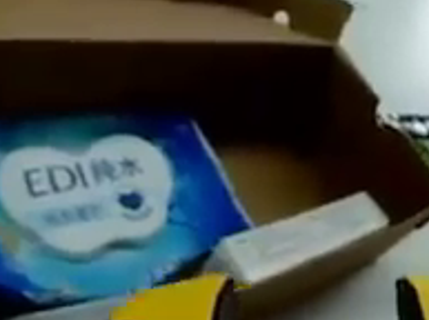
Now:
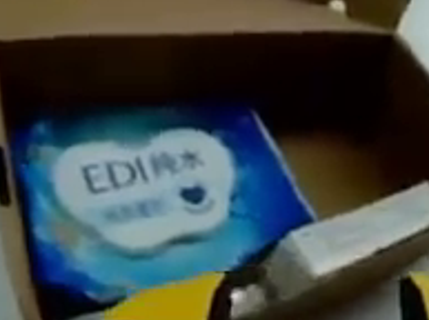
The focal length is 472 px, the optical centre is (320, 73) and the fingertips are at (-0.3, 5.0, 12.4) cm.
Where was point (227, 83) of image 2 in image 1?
[168, 91]
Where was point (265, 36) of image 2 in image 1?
[207, 46]
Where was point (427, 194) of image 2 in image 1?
[364, 204]
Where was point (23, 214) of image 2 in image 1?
out of view
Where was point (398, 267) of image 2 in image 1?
[337, 277]
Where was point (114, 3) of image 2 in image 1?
[62, 10]
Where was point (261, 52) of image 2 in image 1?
[202, 61]
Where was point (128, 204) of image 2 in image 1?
[68, 209]
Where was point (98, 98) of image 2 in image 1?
[42, 104]
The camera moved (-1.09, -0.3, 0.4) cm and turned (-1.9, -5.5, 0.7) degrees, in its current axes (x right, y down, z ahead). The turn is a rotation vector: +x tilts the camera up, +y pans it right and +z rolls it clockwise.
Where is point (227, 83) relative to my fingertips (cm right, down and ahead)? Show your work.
In image 1: (168, 91)
Lens distortion: too large to triangulate
Depth by eye ≈ 30.8 cm
Right of the camera = (x - centre x) · depth / focal length = (227 - 320) · 30.8 / 472 = -6.1 cm
Down from the camera = (y - centre y) · depth / focal length = (83 - 73) · 30.8 / 472 = 0.7 cm
From the fingertips = (right, down, depth) - fingertips = (-6.1, 0.7, 30.8) - (-0.3, 5.0, 12.4) = (-5.8, -4.3, 18.4) cm
Between the fingers? no
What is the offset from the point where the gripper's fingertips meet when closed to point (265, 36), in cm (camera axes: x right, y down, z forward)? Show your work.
In image 1: (207, 46)
Lens distortion: too large to triangulate
Depth by eye ≈ 29.8 cm
Right of the camera = (x - centre x) · depth / focal length = (265 - 320) · 29.8 / 472 = -3.5 cm
Down from the camera = (y - centre y) · depth / focal length = (36 - 73) · 29.8 / 472 = -2.3 cm
From the fingertips = (right, down, depth) - fingertips = (-3.5, -2.3, 29.8) - (-0.3, 5.0, 12.4) = (-3.2, -7.3, 17.4) cm
Between the fingers? no
